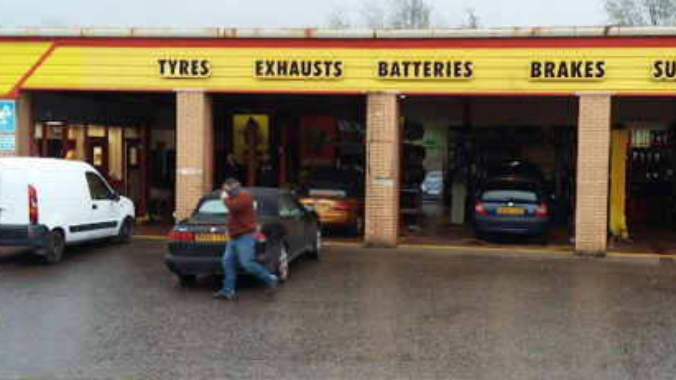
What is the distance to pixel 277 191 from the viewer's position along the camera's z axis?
11894 mm

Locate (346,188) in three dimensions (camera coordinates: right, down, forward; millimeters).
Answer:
(203, -39, 16993)

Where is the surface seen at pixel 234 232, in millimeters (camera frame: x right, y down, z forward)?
(-1377, 572, 9755)

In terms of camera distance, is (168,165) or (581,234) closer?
(581,234)

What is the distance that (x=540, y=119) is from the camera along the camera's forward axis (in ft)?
69.3

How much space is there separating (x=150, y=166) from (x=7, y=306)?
12.0m

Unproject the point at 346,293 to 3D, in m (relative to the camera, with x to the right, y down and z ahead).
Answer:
(0.12, 1.46, 10.14)

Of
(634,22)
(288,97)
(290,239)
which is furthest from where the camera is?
(634,22)

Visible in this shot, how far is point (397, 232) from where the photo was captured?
15.4 meters

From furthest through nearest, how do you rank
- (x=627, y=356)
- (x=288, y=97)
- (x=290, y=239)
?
(x=288, y=97) > (x=290, y=239) > (x=627, y=356)

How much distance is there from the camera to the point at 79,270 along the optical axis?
1198 centimetres

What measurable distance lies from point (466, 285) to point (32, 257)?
784cm

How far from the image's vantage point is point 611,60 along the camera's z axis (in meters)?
14.0

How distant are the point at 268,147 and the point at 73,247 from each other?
7970mm

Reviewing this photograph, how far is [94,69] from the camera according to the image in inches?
636

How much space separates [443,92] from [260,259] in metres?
6.54

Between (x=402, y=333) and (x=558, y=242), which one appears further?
(x=558, y=242)

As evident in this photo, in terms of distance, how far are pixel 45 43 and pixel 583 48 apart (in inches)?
455

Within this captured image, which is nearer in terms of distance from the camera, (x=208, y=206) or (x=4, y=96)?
(x=208, y=206)

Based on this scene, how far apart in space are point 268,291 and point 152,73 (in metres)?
7.61

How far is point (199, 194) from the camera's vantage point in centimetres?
1583

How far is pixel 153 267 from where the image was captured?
486 inches

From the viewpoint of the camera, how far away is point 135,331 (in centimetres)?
806
